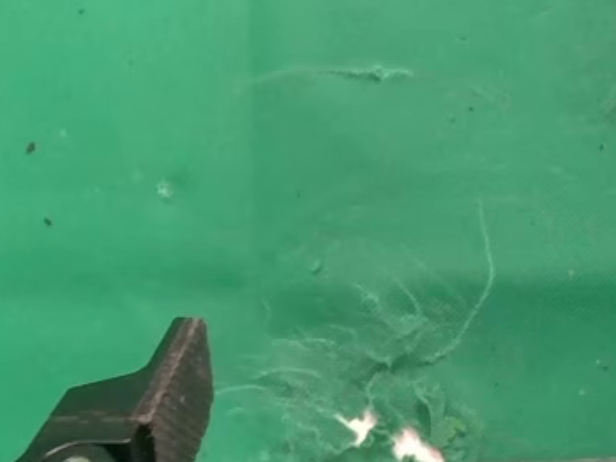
Question: Is the spot at pixel [502, 378] less than 0.095m out from the lens? Yes or no?
Answer: no

Question: Guess how far the spot at pixel [537, 253] is from the lens.
Answer: about 0.214m

Question: Report the depth value at the spot at pixel [311, 96].
Answer: about 0.234m

Question: Could you estimate how far the spot at pixel [565, 249] is from the camera?
Answer: about 0.213m

